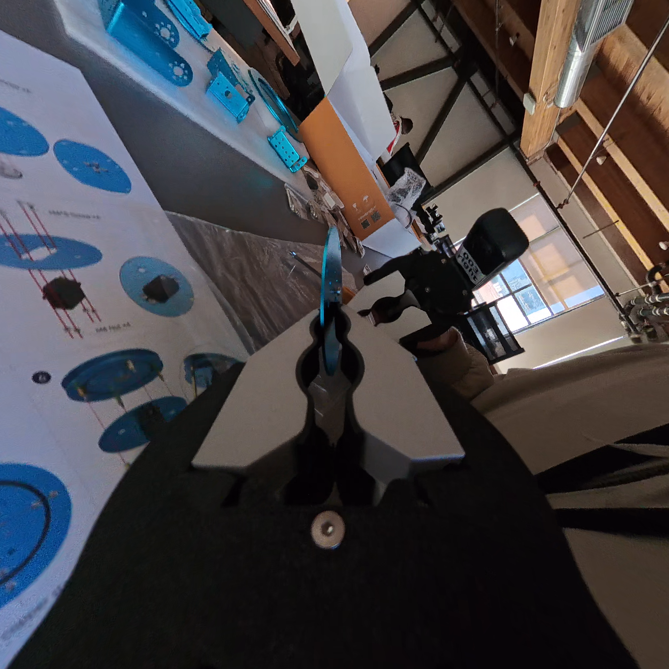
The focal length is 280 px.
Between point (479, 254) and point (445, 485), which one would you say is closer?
point (445, 485)

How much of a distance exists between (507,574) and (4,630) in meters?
0.128

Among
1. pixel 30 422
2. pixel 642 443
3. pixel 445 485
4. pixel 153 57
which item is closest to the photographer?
pixel 445 485

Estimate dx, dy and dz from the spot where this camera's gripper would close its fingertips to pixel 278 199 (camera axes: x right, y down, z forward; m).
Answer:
(-0.071, -0.157, 0.204)

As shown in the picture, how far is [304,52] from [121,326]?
3.538 meters

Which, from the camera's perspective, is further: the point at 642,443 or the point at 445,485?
the point at 642,443

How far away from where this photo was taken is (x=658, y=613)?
0.123 m

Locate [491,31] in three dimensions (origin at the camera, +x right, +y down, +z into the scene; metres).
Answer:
(2.739, -5.280, 4.898)

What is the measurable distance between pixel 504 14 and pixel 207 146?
6.911 m

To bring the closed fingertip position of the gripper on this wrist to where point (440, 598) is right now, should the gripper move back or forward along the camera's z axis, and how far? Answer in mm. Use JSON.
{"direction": "back", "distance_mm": 110}

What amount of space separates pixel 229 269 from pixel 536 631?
0.231 meters

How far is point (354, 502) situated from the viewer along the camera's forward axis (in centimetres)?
19.9

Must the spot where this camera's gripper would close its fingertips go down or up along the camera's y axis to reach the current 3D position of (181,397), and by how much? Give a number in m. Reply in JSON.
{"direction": "down", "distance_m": 0.047}

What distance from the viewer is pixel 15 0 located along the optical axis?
173 mm

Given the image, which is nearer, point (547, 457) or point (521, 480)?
point (521, 480)

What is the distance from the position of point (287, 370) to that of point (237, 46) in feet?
12.448

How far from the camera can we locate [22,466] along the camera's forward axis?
0.301 feet

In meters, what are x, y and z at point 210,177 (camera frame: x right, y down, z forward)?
(-0.113, -0.144, 0.257)

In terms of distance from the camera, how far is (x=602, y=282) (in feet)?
16.201

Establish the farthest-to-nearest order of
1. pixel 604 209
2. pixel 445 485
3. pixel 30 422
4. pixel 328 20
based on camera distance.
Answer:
1. pixel 604 209
2. pixel 328 20
3. pixel 30 422
4. pixel 445 485

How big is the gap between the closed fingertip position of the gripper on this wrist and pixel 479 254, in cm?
17.3

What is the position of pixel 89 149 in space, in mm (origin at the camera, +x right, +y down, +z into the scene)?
(-147, -111, 168)

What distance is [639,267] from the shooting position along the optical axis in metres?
4.578

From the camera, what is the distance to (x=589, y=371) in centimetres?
29.2

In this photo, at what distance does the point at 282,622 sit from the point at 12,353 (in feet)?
0.427

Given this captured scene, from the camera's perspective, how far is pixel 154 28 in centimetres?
26.8

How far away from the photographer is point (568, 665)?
37mm
